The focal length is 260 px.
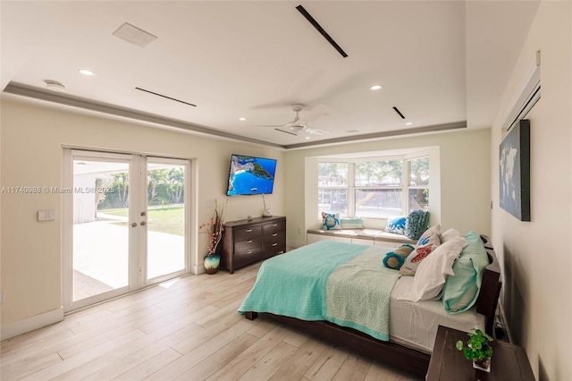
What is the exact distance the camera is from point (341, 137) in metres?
4.98

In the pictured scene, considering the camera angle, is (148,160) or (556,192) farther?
(148,160)

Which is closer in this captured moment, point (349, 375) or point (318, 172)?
point (349, 375)

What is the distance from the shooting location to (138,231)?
376 cm

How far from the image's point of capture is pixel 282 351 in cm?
234

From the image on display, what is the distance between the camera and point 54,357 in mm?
2264

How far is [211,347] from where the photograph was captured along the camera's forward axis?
238 centimetres

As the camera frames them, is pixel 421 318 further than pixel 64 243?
No

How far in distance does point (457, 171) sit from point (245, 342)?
3.98 metres

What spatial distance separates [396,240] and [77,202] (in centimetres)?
492

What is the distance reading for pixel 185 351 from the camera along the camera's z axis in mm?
2330

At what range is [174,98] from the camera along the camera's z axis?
2.86 metres

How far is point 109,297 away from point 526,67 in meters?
4.72

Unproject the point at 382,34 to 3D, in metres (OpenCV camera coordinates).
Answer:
(0.62, -1.00, 1.67)

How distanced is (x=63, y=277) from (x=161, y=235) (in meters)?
1.25

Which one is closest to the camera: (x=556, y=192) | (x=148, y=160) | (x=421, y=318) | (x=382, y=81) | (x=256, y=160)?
(x=556, y=192)

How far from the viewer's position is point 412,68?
214 cm

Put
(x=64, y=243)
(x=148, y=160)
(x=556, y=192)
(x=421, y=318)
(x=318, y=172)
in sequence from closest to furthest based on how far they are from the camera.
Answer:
(x=556, y=192) → (x=421, y=318) → (x=64, y=243) → (x=148, y=160) → (x=318, y=172)

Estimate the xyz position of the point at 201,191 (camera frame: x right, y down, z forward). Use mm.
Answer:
(-1439, 23, 4422)

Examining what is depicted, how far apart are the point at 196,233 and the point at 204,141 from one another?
1580 mm

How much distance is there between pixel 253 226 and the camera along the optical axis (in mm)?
4836

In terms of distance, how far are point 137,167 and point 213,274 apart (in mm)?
2072

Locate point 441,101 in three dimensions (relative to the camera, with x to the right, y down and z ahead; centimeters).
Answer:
(178, -102, 297)
